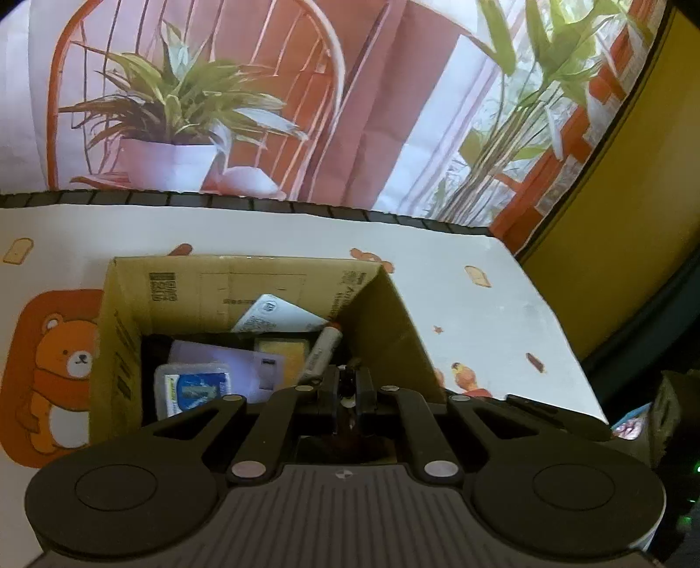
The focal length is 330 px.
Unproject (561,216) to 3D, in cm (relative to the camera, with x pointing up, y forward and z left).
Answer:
(16.6, 55.7, -44.9)

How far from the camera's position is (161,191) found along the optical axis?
38.8cm

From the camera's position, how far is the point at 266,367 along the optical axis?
0.223m

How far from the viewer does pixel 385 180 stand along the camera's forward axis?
18.80 inches

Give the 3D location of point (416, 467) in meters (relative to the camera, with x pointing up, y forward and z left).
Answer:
(-0.036, 0.061, -0.015)

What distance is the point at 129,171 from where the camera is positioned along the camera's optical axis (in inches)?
13.96

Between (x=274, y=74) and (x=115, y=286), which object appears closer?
(x=115, y=286)

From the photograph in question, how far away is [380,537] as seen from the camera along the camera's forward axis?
0.138 feet

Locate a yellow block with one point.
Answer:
(280,354)

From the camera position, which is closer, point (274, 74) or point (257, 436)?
point (257, 436)

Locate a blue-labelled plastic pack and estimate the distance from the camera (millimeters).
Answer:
(192, 389), 177 millimeters

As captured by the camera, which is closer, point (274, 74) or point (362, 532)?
point (362, 532)

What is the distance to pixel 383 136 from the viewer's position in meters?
0.414

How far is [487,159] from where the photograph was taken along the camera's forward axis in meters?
0.474

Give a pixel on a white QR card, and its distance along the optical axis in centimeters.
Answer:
[280,314], 25.4 centimeters

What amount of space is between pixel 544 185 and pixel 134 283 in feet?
2.197

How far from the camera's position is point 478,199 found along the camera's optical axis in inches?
21.67

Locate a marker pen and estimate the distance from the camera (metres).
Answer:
[321,349], 0.252 metres

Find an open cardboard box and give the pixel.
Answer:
(131,306)

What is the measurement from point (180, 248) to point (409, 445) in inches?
13.30

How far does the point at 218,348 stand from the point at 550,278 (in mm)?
658

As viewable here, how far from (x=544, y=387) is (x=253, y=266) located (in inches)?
15.15

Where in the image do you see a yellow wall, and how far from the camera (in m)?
[612,218], 0.460 m
